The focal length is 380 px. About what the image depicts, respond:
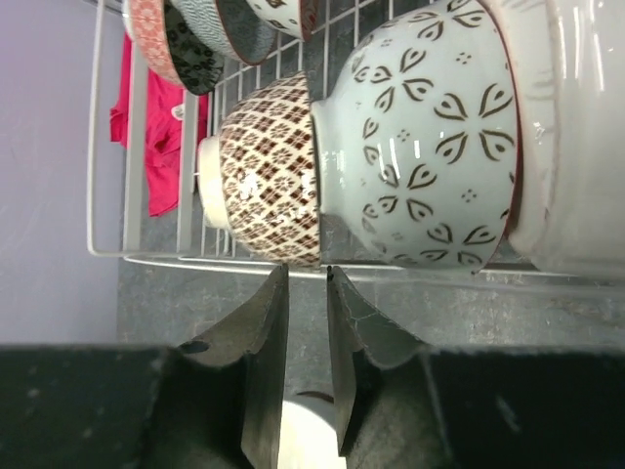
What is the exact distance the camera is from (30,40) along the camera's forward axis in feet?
2.028

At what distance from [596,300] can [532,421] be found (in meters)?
0.203

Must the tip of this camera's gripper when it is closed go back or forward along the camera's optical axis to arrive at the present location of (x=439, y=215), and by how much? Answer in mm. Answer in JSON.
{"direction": "back", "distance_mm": 23}

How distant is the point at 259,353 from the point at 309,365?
0.889ft

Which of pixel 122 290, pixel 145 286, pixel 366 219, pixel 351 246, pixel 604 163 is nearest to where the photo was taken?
pixel 604 163

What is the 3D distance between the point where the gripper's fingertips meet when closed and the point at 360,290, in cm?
14.9

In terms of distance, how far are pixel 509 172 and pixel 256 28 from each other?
0.272 m

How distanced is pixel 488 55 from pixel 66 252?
2.435 ft

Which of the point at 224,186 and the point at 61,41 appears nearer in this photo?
the point at 224,186

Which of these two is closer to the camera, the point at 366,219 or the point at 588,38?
the point at 588,38

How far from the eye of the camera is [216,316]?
0.433 metres

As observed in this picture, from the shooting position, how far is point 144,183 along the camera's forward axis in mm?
587

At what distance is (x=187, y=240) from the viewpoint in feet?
1.271

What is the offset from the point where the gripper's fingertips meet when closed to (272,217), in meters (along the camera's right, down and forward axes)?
(-0.017, -0.025, 0.030)

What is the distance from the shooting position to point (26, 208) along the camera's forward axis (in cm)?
62.7

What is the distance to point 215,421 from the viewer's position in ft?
0.142

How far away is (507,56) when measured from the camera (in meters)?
0.111

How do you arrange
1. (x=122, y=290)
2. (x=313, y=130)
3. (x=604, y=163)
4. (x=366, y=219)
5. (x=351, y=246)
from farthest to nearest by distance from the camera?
(x=122, y=290) > (x=351, y=246) > (x=313, y=130) > (x=366, y=219) > (x=604, y=163)

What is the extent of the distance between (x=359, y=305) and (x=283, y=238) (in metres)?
0.088

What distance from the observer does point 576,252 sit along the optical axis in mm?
91

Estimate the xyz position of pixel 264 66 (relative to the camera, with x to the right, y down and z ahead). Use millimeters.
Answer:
(-48, -169, 381)

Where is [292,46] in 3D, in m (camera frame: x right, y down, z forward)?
(-0.018, -0.175, 0.350)

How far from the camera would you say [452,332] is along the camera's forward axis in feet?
0.787

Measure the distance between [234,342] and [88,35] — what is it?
0.804 meters

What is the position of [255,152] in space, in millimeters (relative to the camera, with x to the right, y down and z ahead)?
(-26, -38, 176)

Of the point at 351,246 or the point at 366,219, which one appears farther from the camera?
the point at 351,246

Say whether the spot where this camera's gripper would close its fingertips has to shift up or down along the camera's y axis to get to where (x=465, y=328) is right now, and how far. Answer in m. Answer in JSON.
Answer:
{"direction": "down", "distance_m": 0.041}
